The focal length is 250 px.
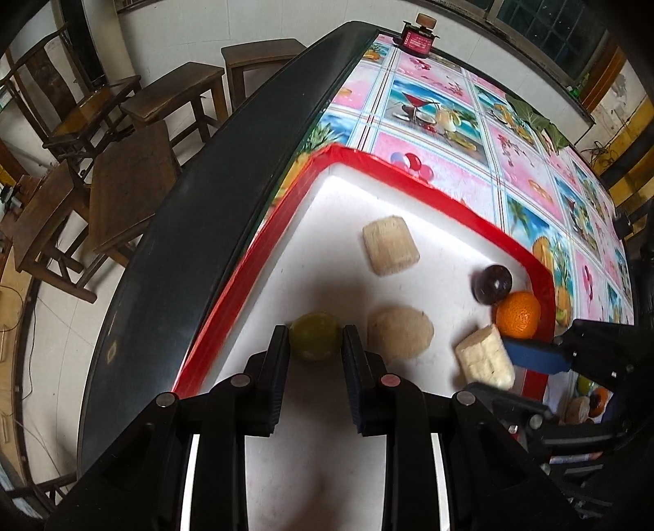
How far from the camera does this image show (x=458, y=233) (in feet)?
0.515

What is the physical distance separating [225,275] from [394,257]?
0.093 meters

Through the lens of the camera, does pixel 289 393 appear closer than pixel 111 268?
Yes

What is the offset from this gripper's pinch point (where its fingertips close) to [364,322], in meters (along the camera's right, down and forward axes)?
(0.028, -0.005, 0.004)

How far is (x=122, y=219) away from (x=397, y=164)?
1.850 feet

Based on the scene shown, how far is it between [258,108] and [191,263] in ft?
0.506

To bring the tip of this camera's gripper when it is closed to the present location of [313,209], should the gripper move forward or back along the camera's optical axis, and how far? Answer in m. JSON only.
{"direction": "forward", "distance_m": 0.027}

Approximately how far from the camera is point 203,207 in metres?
0.151

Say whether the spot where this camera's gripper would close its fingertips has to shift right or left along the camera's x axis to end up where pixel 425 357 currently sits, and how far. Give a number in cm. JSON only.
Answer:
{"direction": "right", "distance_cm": 6.5}

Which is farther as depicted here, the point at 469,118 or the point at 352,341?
the point at 469,118

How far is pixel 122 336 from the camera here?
11.6 cm

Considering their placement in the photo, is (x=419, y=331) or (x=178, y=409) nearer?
(x=178, y=409)

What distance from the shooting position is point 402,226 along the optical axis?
12.9 cm

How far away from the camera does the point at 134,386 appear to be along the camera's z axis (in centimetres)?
10.7

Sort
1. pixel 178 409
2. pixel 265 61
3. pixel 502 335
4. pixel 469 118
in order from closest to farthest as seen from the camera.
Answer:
pixel 178 409
pixel 502 335
pixel 469 118
pixel 265 61

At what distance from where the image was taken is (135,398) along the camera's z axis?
10.5 cm

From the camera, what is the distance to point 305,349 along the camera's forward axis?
112mm

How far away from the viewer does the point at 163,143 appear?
20.45 inches

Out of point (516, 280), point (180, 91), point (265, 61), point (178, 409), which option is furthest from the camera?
point (265, 61)

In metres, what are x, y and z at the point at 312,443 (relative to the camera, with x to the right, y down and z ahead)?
(-0.001, 0.093, 0.109)

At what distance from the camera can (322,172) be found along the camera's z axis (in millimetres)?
154

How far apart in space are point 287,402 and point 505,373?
120mm

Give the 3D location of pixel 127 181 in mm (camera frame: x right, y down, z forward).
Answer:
(-467, -216, 471)

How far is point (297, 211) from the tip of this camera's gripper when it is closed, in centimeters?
6.9

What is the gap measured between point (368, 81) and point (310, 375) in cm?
30.5

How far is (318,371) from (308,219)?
90mm

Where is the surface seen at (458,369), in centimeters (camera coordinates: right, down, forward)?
(8.9, 6.3, 12.9)
